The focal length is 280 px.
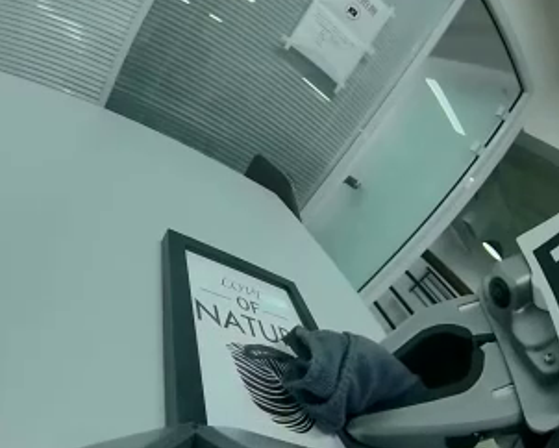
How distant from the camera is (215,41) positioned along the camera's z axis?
107.4 cm

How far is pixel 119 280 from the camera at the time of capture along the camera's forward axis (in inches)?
5.98

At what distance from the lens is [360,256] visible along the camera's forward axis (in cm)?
234.4

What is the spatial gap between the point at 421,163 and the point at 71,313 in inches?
94.01

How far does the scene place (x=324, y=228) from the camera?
2.246 meters

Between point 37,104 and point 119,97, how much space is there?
76.9cm

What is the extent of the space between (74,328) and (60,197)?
5.31 inches

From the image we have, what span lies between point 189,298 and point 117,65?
115.4 cm

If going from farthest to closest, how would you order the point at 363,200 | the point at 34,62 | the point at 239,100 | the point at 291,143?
the point at 363,200, the point at 291,143, the point at 239,100, the point at 34,62

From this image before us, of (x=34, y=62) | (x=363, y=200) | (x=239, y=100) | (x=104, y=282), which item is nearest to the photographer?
(x=104, y=282)

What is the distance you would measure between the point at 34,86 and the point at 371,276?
94.31 inches

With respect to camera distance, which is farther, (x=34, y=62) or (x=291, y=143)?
(x=291, y=143)

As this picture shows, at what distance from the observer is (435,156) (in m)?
2.149

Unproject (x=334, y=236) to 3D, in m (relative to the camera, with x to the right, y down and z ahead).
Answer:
(0.432, 0.088, 2.316)

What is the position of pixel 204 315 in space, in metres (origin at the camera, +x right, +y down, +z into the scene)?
(-0.048, 0.060, 0.172)

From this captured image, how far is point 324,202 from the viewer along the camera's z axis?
1.692 m

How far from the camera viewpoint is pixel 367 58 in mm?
1359

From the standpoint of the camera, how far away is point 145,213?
0.248 metres

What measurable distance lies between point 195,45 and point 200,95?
0.663 feet

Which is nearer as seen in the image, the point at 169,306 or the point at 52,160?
the point at 169,306

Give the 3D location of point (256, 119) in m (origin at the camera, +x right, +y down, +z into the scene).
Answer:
(-0.089, -0.474, 1.295)

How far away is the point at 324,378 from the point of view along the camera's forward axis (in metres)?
0.136

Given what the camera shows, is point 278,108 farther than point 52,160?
Yes
